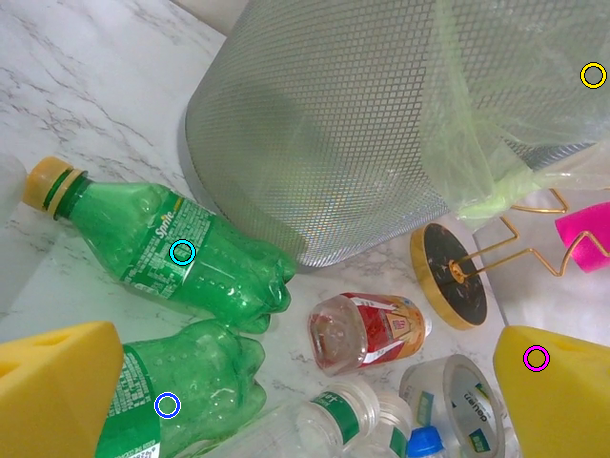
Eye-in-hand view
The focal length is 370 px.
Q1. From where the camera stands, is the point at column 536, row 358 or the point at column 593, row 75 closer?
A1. the point at column 536, row 358

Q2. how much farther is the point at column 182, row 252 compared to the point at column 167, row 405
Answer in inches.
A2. roughly 1.7 in

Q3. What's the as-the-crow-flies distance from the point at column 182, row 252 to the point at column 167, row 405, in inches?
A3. roughly 3.1 in

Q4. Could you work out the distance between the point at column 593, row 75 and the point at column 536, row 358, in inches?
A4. roughly 5.1 in

